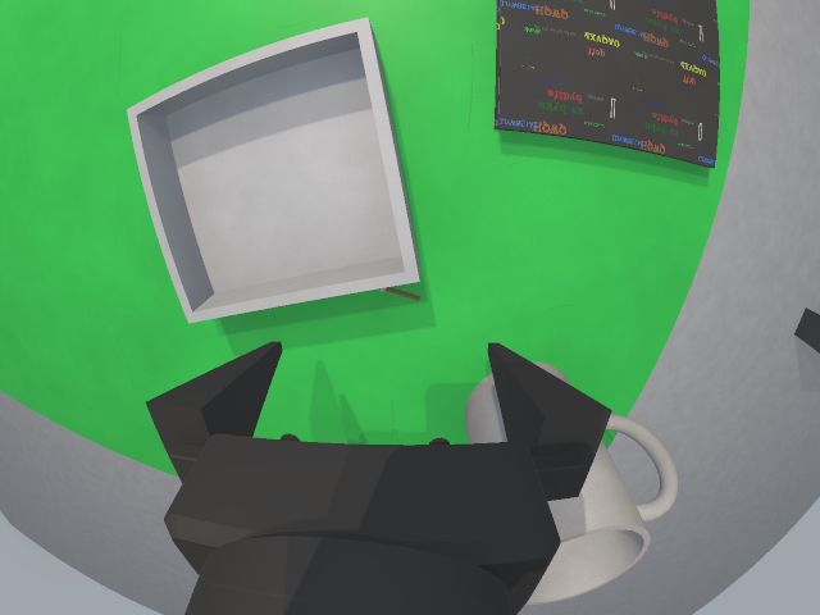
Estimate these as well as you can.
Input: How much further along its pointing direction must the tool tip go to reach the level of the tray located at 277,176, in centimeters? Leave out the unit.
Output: 4.3
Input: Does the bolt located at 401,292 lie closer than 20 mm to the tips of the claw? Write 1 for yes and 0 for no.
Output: 0
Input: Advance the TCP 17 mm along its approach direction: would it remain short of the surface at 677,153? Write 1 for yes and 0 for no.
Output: 1
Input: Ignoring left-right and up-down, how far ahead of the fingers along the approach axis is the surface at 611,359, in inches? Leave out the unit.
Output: 1.8
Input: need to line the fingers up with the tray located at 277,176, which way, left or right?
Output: left
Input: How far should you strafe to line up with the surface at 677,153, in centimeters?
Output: 14.7 right
